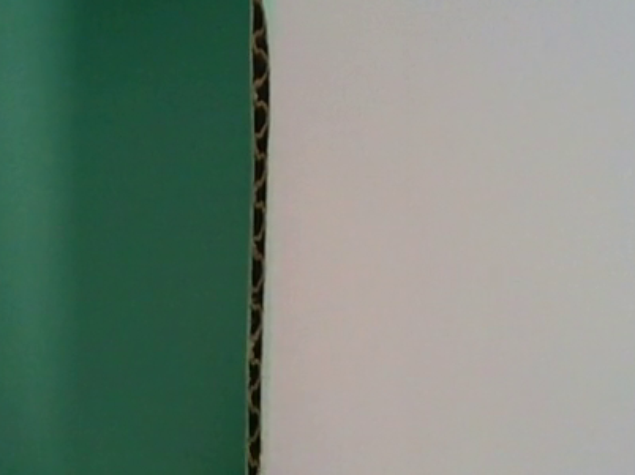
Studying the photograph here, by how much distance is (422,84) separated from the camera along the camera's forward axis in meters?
0.397

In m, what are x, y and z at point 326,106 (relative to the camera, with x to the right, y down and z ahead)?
(0.005, -0.083, 0.404)

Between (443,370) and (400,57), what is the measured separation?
199 millimetres

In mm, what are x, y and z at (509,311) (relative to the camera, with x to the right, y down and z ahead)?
(118, 47, 393)

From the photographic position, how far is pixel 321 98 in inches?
15.92

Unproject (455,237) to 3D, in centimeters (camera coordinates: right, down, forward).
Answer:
(8.6, 0.1, 39.8)

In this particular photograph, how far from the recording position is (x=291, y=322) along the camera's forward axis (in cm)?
41.4

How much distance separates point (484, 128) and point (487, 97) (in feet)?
0.062

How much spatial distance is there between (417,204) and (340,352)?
10.9cm

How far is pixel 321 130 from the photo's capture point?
0.405 m

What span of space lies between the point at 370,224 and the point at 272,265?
0.230 ft

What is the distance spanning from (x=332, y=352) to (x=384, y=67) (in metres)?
0.186

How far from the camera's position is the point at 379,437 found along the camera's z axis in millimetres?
407

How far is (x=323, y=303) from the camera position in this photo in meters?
0.411

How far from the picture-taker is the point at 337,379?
0.411m

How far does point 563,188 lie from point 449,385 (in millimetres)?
139

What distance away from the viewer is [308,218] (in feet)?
1.342

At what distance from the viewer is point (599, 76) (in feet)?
1.260
